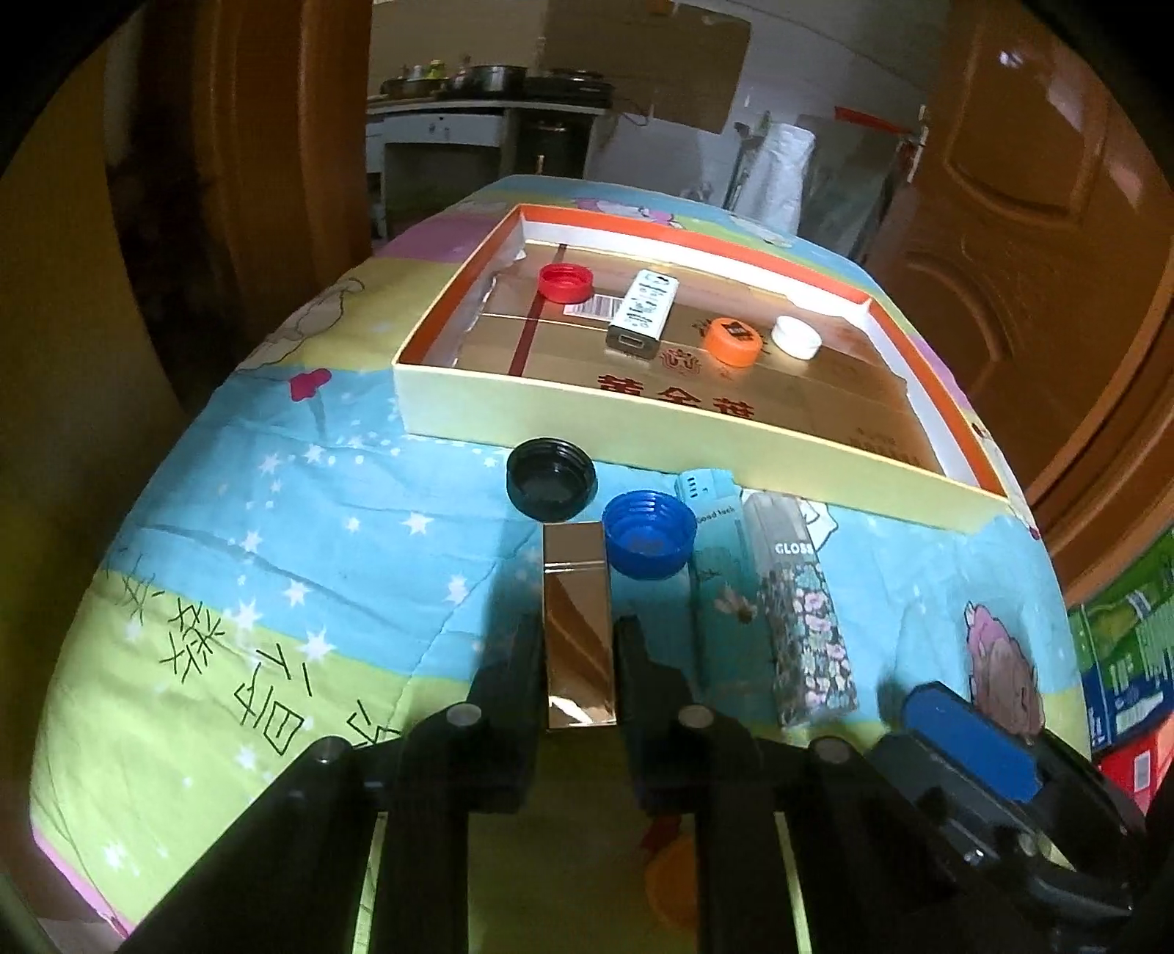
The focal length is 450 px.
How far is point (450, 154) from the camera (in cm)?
135.0
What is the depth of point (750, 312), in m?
0.27
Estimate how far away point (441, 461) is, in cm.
15.9
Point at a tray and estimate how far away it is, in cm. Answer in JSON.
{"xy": [661, 430], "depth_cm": 15.3}
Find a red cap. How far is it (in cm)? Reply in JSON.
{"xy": [566, 281], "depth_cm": 23.0}
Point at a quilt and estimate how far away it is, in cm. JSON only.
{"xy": [294, 529], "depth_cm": 13.1}
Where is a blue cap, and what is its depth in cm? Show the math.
Location: (650, 533)
Endpoints: (649, 489), (649, 580)
Size in the image = 580 − 489 = 91 px
Actual size ≈ 3.0 cm
Depth = focal length × actual size ÷ size in the image = 450 × 3.0 ÷ 91 = 14.8 cm
